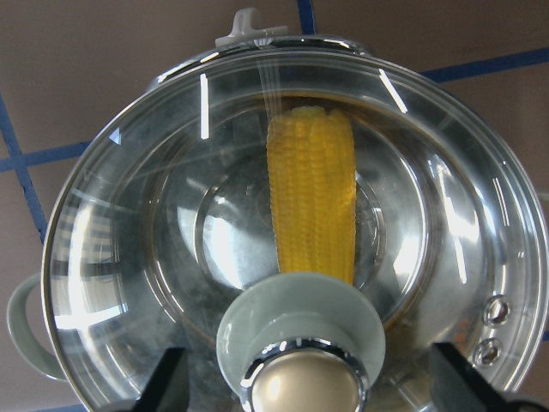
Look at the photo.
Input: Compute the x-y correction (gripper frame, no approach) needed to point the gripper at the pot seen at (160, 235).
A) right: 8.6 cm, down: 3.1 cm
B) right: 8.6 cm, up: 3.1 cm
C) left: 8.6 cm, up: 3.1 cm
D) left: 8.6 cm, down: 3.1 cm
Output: C) left: 8.6 cm, up: 3.1 cm
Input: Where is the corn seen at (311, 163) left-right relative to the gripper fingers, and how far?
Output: Right: 0.7 cm.
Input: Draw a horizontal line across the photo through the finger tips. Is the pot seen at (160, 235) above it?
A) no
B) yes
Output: B) yes
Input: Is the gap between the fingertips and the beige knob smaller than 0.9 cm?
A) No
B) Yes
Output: A) No
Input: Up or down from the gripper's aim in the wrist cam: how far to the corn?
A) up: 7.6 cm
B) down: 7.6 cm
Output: A) up: 7.6 cm
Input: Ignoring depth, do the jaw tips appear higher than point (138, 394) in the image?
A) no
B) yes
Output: B) yes
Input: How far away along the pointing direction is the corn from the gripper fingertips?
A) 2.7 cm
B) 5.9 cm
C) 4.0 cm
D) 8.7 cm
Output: B) 5.9 cm
